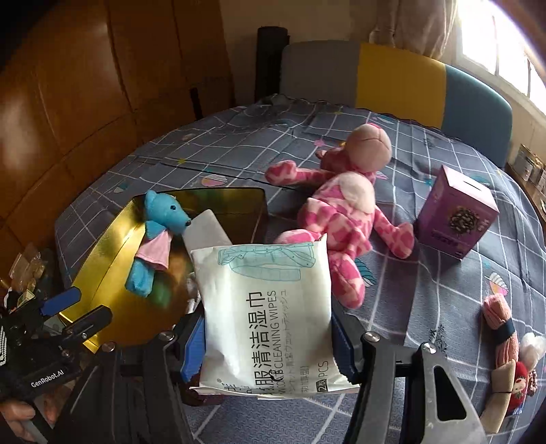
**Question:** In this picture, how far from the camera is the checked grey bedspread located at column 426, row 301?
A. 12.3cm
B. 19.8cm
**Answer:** B. 19.8cm

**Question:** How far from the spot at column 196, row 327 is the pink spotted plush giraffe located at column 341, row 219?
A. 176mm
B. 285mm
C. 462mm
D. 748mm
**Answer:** A. 176mm

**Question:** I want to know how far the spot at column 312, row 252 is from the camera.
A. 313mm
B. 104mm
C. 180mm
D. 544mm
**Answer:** B. 104mm

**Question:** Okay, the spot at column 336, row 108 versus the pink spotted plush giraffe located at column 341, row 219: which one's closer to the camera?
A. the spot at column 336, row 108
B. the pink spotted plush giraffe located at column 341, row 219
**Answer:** B. the pink spotted plush giraffe located at column 341, row 219

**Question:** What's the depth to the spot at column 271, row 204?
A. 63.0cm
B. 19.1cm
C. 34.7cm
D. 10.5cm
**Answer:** C. 34.7cm

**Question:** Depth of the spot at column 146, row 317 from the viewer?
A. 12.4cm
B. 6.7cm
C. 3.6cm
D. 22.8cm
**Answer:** D. 22.8cm

